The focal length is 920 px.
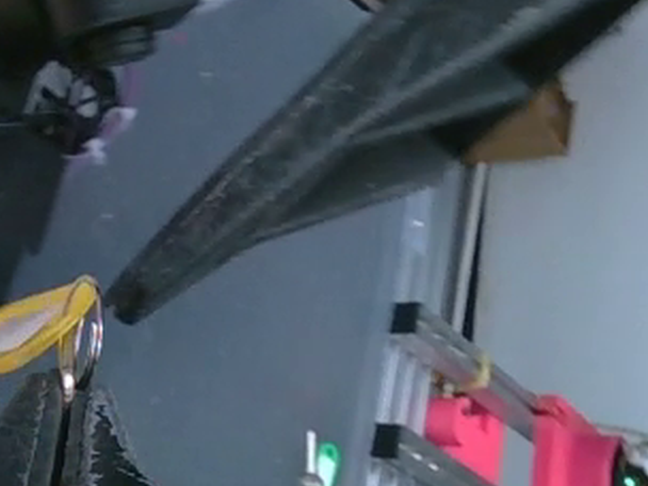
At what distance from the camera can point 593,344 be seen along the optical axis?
8.629ft

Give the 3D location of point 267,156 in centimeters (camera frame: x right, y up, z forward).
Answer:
(-0.8, 1.2, 12.5)

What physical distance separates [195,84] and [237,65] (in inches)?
2.23

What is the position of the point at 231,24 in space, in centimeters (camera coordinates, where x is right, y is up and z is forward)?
(-7.2, 16.4, 69.1)

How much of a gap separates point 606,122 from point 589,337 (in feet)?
2.14

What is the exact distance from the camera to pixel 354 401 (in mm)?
779

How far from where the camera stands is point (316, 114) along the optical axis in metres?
0.12

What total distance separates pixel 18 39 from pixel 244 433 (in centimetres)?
32.2

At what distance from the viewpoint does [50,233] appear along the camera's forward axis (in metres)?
0.52

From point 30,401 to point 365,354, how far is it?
0.69 m

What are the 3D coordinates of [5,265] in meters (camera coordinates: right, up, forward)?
(-0.178, -0.013, 0.489)

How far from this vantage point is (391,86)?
0.414ft

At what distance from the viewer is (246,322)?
0.67 m

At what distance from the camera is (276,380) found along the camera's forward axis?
69.4 centimetres

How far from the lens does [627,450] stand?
99.8 centimetres

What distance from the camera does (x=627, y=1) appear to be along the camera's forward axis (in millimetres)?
141

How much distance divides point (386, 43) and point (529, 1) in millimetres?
18
